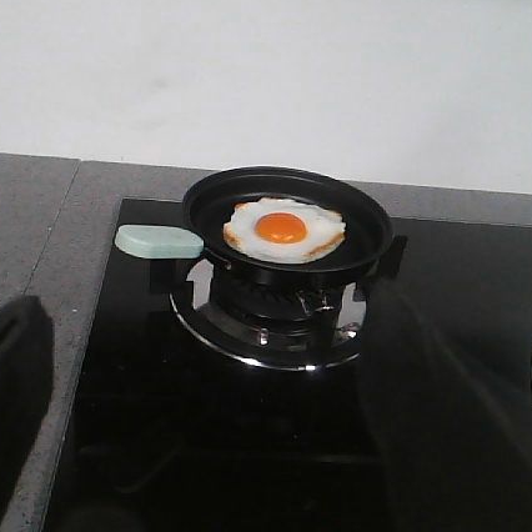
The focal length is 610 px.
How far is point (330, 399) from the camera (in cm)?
42.8
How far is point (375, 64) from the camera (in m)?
0.704
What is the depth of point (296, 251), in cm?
46.7
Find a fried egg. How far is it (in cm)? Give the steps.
Location: (280, 231)
Opposite edges: (224, 227), (343, 235)
Apparent span = √((343 − 224)² + (235 − 227)²) = 119 px
True span ≈ 9.6 cm
Distance = focal length × true span ÷ apparent span = 610 × 9.6 ÷ 119 = 49.2 cm
